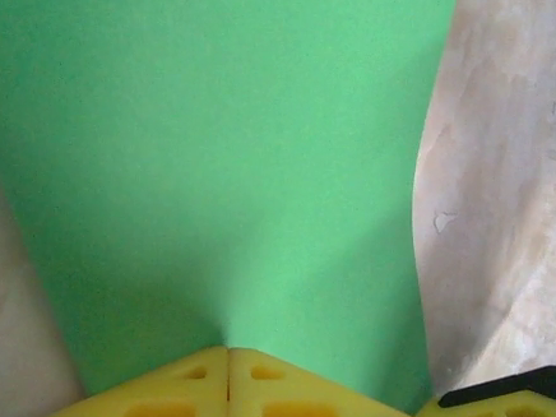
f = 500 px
- Do you think the spot at pixel (23, 379) or the spot at pixel (288, 36) is closer to the camera? Format: JSON
- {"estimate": "spot at pixel (23, 379)"}
- camera to the spot at pixel (82, 203) distance pls
Give it in millimetres. Format: JSON
- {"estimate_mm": 66}
- How far from the spot at pixel (82, 203) is the spot at pixel (93, 40), in millimetres? Format: JSON
- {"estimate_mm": 22}
- What depth would a depth sensor at the camera report for the spot at pixel (327, 211), in millimetres? Format: JSON
- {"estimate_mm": 109}
